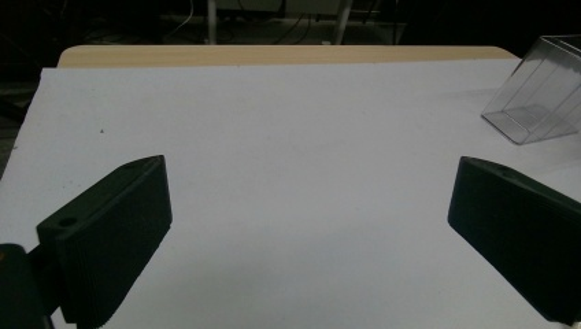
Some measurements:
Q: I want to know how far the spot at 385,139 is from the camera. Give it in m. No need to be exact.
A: 0.31 m
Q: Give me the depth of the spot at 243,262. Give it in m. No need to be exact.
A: 0.20 m
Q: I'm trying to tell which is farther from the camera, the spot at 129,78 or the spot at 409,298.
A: the spot at 129,78
